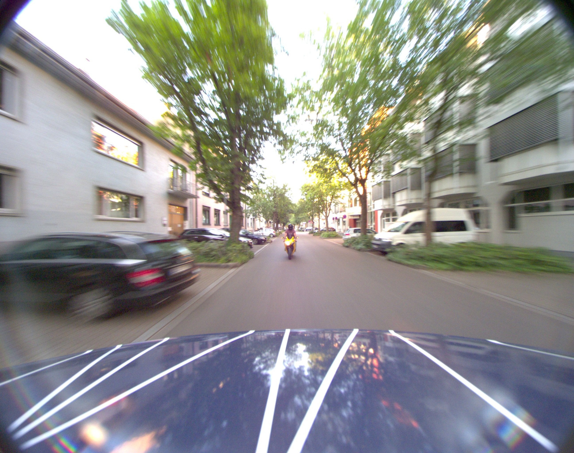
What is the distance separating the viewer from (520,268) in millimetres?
6223

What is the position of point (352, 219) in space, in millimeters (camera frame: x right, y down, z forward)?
(11755, -1653, 36958)

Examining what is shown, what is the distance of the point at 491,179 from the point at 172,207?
2248cm

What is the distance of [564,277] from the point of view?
5.78 metres

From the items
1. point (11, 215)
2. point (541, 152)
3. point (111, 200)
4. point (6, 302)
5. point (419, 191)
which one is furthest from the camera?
point (419, 191)

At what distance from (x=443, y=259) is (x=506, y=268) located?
160 cm

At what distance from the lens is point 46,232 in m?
7.26

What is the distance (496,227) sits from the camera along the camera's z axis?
35.6ft

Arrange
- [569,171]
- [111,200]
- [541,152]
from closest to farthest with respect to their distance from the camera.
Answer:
1. [569,171]
2. [541,152]
3. [111,200]

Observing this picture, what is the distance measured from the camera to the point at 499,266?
6.31 meters

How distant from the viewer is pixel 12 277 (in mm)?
3267

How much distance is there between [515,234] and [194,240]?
56.7ft

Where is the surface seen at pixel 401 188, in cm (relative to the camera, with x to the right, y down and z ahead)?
(1001, -356, 1782)

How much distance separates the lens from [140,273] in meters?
3.28

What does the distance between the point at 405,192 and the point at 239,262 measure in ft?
52.1

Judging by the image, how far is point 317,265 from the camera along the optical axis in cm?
834

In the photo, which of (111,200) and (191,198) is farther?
(191,198)

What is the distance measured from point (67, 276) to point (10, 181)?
6638mm

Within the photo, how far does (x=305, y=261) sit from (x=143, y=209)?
1017 centimetres

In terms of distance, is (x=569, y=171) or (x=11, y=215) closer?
(x=11, y=215)

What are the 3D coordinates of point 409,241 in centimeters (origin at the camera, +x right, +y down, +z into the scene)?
(595, 65, 988)

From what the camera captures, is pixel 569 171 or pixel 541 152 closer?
pixel 569 171

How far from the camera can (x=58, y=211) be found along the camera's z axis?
764 cm
